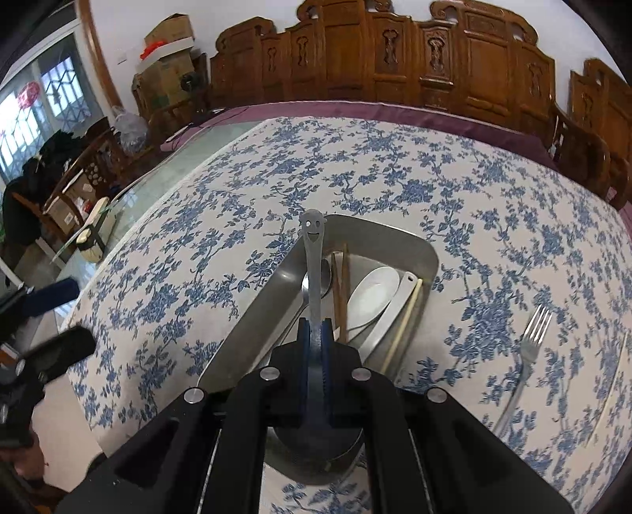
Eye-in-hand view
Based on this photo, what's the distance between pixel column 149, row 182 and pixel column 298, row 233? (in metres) 0.556 m
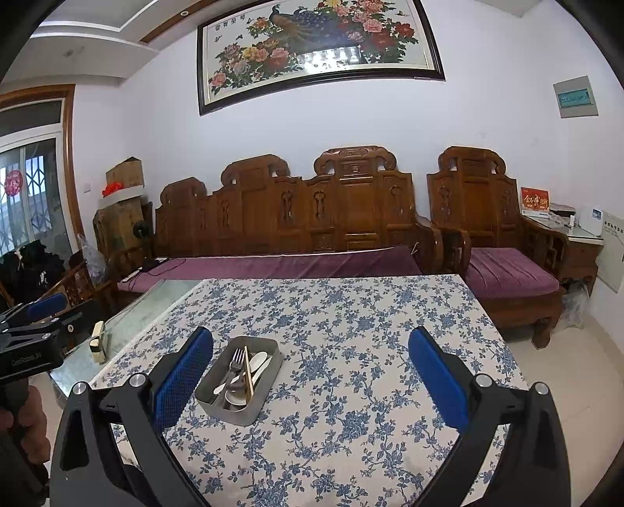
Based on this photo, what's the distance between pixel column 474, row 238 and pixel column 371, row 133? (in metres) 0.940 m
